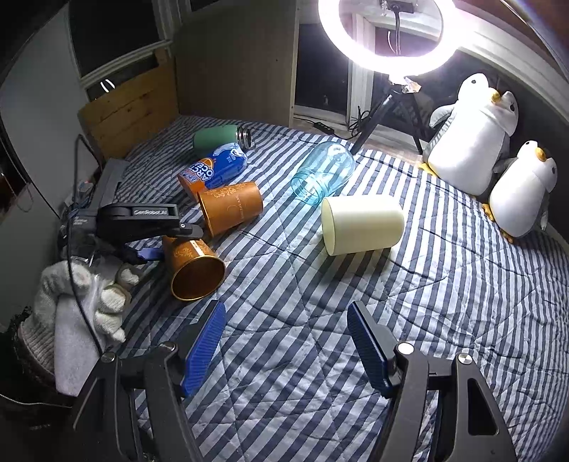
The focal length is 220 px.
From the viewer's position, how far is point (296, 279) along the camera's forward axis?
0.275 meters

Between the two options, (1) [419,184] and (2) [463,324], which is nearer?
(2) [463,324]

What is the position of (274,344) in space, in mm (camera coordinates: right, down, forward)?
(-13, 111, 230)

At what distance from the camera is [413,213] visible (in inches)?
12.74

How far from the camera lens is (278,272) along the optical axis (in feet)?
0.930

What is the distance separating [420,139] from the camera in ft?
1.416

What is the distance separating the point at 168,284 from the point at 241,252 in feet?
0.393

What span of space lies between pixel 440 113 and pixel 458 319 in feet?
1.393

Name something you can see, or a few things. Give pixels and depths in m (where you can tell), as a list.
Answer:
- cream cup (362, 225): 0.243 m
- orange-and-blue cup (213, 170): 0.353 m
- green bottle (221, 139): 0.420 m
- striped bed (320, 337): 0.230 m
- ring light (384, 36)
- clear blue glass jar (323, 172)

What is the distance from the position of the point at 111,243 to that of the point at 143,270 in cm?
15.6

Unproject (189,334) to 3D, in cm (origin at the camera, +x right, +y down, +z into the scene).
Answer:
(-4.2, 3.9, 8.4)

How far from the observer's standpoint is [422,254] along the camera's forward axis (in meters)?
0.276

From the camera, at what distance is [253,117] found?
0.558 meters

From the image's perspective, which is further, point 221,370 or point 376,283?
point 376,283

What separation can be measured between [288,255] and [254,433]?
0.229 meters

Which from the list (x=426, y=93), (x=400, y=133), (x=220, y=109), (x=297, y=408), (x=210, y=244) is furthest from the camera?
(x=220, y=109)

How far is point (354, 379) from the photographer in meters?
0.198

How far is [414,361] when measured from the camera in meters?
0.063
